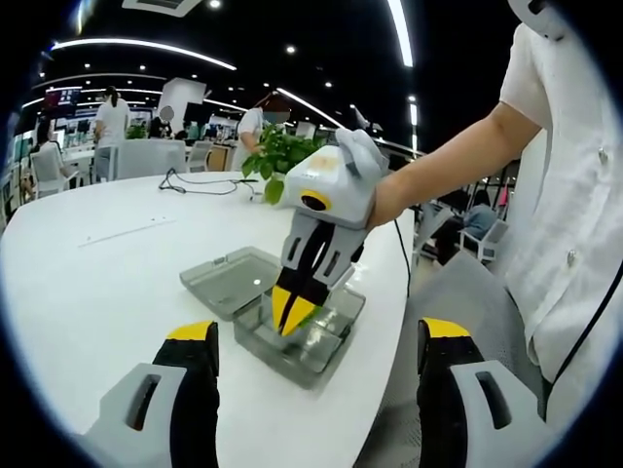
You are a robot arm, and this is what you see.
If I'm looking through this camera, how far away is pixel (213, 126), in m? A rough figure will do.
~4.36 m
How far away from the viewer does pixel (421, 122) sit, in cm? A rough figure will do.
~395 cm
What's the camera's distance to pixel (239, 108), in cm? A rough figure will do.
~459 cm
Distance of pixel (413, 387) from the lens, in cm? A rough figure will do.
~19 cm
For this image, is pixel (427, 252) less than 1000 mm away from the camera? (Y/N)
N
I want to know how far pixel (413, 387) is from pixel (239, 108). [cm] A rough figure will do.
~610 cm
